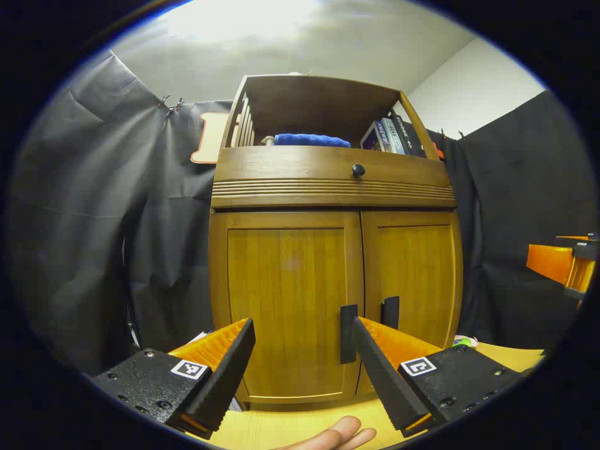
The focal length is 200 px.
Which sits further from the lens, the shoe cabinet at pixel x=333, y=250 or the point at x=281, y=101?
the point at x=281, y=101

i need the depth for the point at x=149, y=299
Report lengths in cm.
46.9 centimetres

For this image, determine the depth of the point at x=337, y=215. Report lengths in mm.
343 millimetres

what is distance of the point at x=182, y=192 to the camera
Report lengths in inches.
25.2 inches

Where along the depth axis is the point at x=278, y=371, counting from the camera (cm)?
27.3 centimetres

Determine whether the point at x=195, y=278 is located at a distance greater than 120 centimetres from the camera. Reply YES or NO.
NO

